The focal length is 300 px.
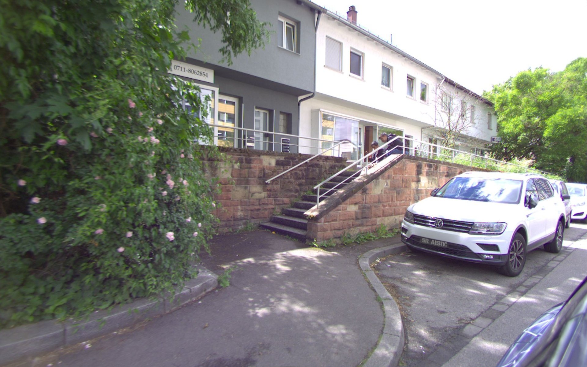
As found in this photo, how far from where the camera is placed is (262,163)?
7.22 metres

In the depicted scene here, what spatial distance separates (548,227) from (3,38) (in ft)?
25.8

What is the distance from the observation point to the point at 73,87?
8.58ft

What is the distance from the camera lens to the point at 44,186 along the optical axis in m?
2.72

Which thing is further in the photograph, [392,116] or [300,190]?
[392,116]

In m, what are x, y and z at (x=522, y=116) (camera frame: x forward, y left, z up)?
(22.54, -17.34, 4.55)

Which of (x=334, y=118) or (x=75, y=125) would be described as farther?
(x=334, y=118)

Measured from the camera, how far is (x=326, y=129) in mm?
14754

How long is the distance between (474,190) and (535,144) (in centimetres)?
2992

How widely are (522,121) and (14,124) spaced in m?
27.9

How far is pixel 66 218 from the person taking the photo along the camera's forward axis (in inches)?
100

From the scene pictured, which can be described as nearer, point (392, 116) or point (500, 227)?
point (500, 227)

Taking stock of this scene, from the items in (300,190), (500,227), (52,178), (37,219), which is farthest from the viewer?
(300,190)

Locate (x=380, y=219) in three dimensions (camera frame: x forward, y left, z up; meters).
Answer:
(6.86, -2.06, -0.85)

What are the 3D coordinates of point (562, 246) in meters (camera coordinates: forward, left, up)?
(6.45, -5.80, -1.36)

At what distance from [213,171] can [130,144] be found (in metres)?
3.86

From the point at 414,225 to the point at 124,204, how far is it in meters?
4.64

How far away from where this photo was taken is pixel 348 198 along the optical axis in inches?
242

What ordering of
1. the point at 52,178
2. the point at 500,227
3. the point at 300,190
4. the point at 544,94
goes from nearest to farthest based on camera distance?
the point at 52,178
the point at 500,227
the point at 300,190
the point at 544,94

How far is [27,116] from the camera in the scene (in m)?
2.14

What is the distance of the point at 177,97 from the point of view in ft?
12.5

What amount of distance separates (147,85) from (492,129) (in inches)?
1229

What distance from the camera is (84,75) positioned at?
8.48 ft
